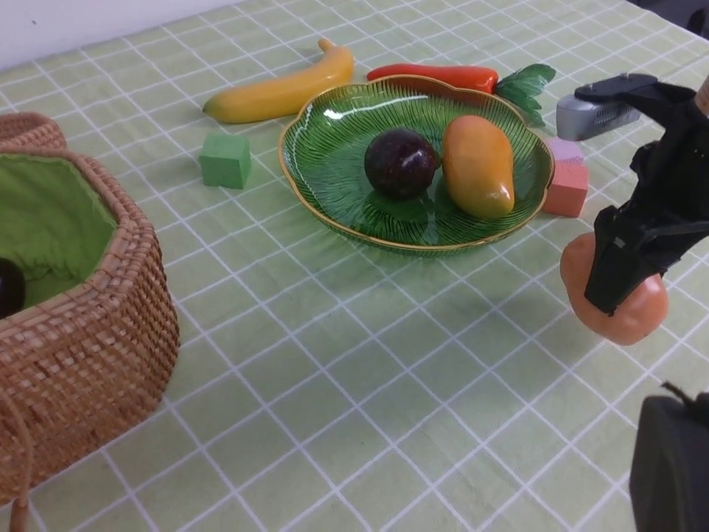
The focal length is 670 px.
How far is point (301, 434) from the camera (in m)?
0.427
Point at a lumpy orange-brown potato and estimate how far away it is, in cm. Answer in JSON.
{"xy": [625, 327], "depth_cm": 45.8}
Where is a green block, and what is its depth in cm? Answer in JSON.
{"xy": [224, 152], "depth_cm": 56.2}
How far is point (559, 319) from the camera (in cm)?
51.6
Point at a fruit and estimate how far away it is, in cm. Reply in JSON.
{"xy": [274, 98], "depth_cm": 64.9}
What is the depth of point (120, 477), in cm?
39.7
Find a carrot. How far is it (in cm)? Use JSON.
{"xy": [477, 78], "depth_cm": 68.7}
